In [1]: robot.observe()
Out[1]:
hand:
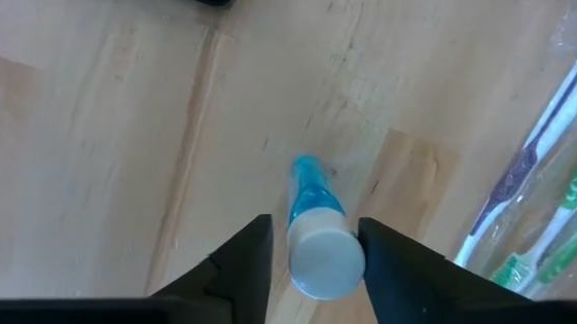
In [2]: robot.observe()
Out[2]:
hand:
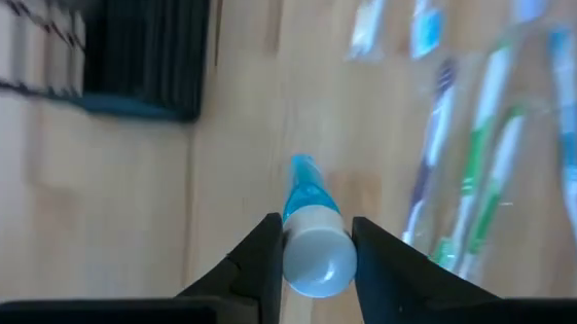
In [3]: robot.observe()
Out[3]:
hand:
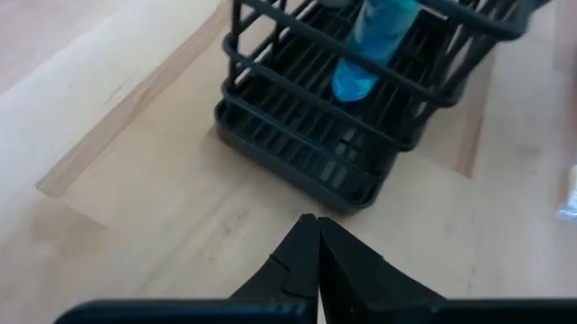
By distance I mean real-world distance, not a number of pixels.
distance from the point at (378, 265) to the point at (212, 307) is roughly 1.8 in
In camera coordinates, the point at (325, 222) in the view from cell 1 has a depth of 3.8 in.
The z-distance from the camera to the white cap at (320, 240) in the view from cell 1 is 3.6 in.
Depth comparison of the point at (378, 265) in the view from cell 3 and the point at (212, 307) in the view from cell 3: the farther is the point at (378, 265) in the view from cell 3.
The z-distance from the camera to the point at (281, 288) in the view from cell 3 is 2.4 in.
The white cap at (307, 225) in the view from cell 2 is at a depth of 3.7 in.
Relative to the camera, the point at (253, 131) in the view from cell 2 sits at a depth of 9.9 in.
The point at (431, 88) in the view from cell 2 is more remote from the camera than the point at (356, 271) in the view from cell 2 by 6.7 in.
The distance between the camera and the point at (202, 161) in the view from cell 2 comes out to 9.9 in.
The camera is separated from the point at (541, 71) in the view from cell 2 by 10.5 in.
